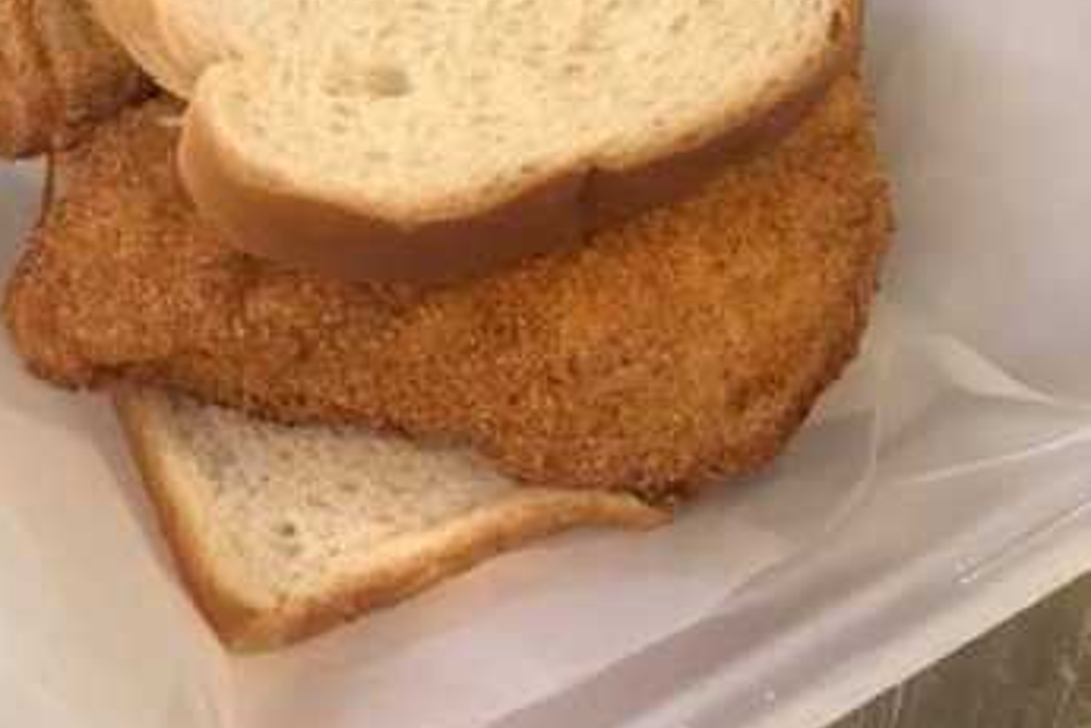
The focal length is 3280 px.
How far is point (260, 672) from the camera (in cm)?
45.9
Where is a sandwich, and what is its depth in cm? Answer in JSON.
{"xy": [409, 131], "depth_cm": 47.6}
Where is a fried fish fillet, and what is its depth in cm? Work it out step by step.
Location: (504, 343)
Opposite edges: (4, 305), (864, 318)
Span in pixels = √((864 − 4)² + (318 − 305)²) = 860 px
Real span ≈ 12.3 cm
Depth = focal length × real span ÷ span in pixels = 3280 × 12.3 ÷ 860 = 46.9 cm
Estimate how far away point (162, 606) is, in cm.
46.0
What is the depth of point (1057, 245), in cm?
47.7
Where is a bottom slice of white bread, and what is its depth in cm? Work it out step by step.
Location: (330, 517)
Opposite edges: (153, 498), (665, 517)
Span in pixels = √((665 − 153)² + (517 − 498)²) = 512 px
Real span ≈ 7.4 cm
Depth = focal length × real span ÷ span in pixels = 3280 × 7.4 ÷ 512 = 47.4 cm
